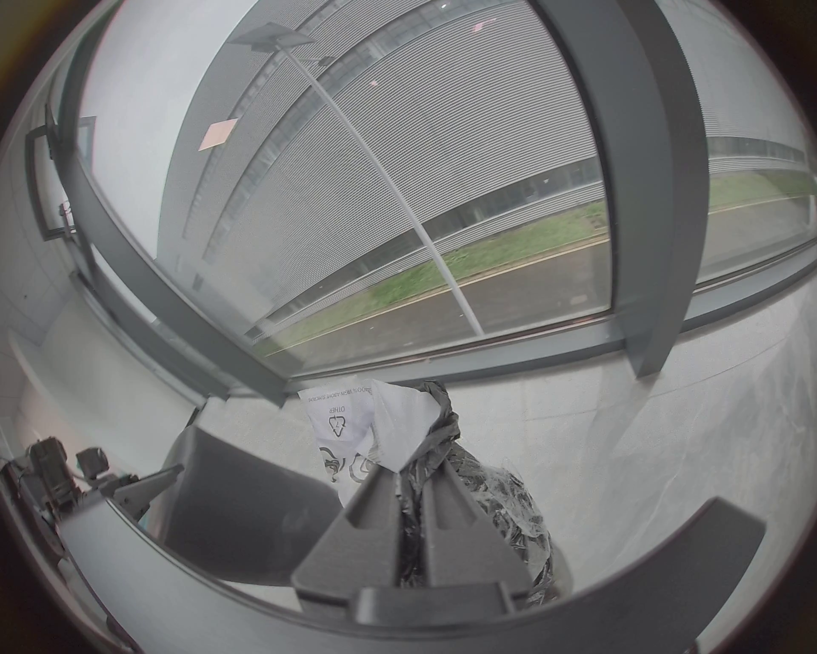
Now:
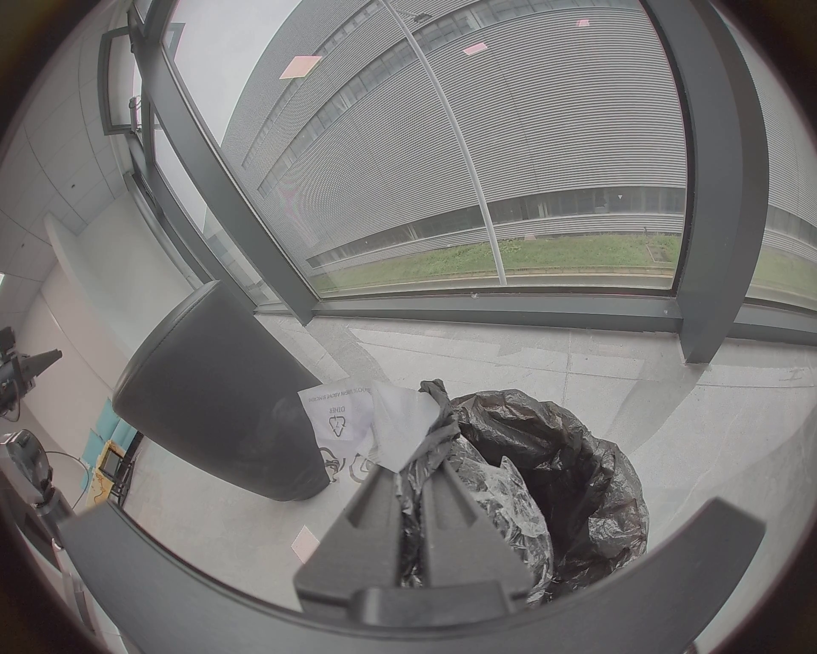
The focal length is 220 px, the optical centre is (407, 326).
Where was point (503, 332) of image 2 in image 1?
[461, 390]
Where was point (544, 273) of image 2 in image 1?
[485, 328]
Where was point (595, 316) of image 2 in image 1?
[541, 359]
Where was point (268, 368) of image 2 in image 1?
[264, 495]
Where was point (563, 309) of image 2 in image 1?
[510, 359]
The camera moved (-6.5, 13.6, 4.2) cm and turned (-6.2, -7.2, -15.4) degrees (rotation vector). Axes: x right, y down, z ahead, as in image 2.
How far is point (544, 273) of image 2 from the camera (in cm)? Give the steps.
Match in image 1: (485, 328)
Lens distortion: too large to triangulate
Depth ≈ 46.1 cm
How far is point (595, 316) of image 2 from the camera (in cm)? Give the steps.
Match in image 1: (541, 359)
Lens distortion: too large to triangulate
Depth ≈ 38.3 cm
